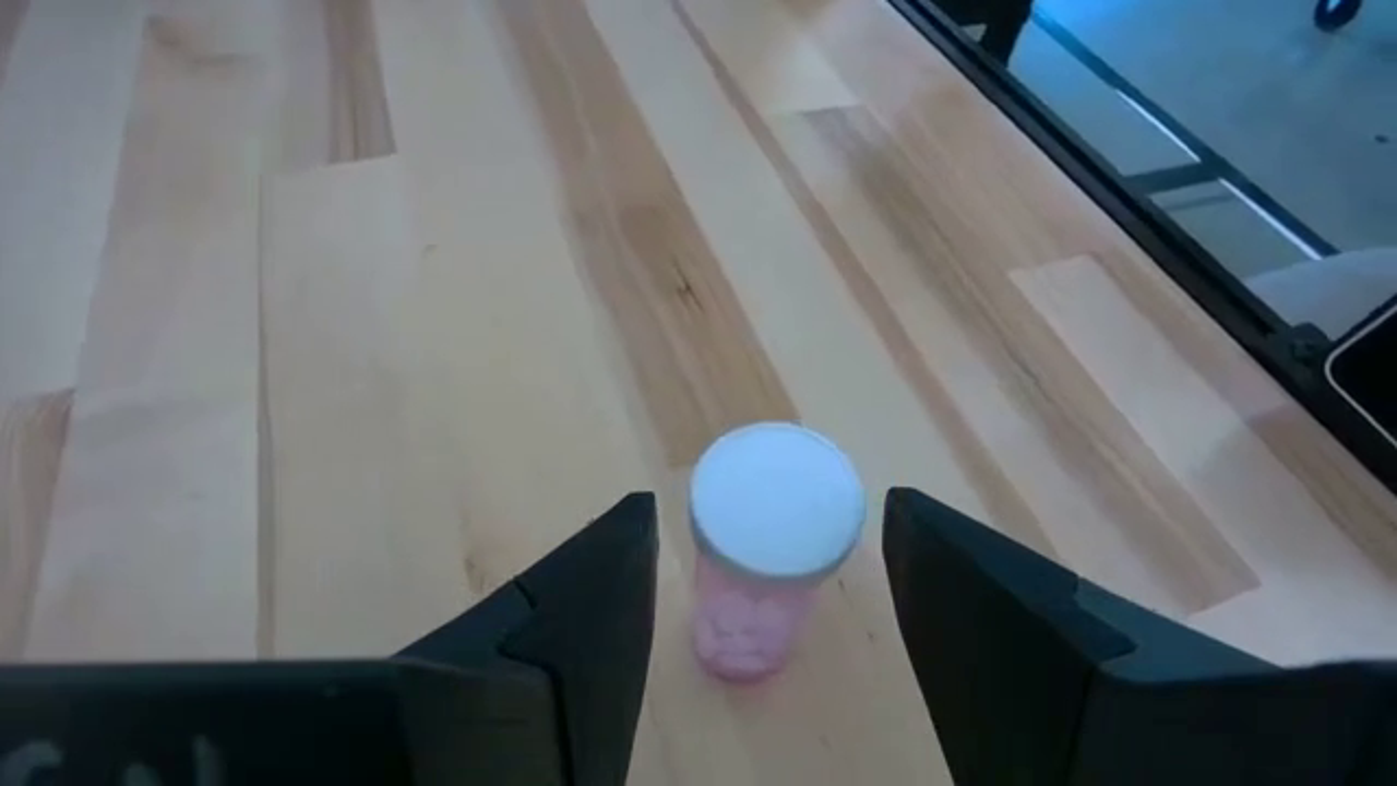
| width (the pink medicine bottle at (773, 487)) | 2.2 centimeters |
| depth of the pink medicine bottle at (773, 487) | 10.8 centimeters |
